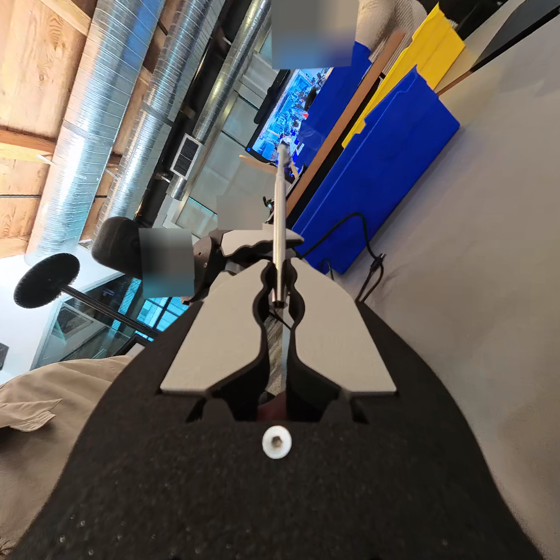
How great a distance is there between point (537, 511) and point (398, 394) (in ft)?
0.327

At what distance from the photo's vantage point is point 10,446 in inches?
10.92

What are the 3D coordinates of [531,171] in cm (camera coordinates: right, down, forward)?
(19.8, -8.5, 18.5)

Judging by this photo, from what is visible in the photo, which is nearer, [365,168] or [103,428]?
[103,428]

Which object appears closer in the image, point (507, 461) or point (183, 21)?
point (507, 461)

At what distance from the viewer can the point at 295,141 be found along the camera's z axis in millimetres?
3565

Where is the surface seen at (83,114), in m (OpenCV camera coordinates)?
(-1.835, -1.548, 2.198)

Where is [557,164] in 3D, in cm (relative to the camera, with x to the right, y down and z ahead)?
(19.9, -8.3, 16.9)

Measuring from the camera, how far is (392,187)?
0.354m

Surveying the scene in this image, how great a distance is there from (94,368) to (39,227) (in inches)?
128.43

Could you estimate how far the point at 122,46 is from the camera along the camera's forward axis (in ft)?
6.753

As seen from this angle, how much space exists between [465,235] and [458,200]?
0.193ft

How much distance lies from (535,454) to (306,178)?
75.9 cm

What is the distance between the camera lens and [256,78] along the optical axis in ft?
13.927

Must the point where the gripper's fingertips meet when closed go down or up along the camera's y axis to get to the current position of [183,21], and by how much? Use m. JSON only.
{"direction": "up", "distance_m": 2.755}

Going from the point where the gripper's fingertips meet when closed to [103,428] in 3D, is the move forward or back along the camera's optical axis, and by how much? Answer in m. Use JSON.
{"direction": "back", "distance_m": 0.089}

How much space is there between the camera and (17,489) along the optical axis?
0.251 m

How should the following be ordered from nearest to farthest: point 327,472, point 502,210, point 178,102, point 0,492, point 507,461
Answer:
point 327,472, point 507,461, point 502,210, point 0,492, point 178,102

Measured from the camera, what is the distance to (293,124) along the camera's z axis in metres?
3.550

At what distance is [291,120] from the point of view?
11.587ft

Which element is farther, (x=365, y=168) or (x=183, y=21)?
(x=183, y=21)

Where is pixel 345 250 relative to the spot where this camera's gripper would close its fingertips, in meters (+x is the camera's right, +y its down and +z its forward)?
(0.109, -0.039, 0.244)

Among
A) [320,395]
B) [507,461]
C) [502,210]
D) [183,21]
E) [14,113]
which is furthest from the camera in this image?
[183,21]

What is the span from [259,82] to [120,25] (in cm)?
287.5

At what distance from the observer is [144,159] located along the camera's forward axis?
10.181 feet

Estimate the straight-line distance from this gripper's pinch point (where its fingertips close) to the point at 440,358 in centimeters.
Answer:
13.3

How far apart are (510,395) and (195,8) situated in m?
3.907
